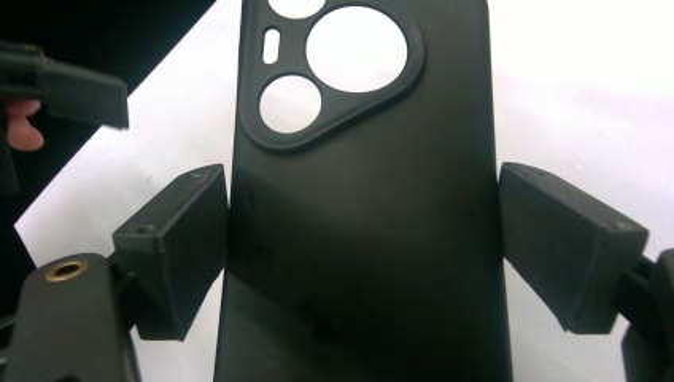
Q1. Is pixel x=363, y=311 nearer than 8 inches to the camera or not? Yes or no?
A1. Yes

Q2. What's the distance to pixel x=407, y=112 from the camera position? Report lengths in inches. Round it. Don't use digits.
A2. Four inches

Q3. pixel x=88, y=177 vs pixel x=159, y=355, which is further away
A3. Pixel x=88, y=177

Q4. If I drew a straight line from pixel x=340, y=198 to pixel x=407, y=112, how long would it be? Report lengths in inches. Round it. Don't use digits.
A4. One inch

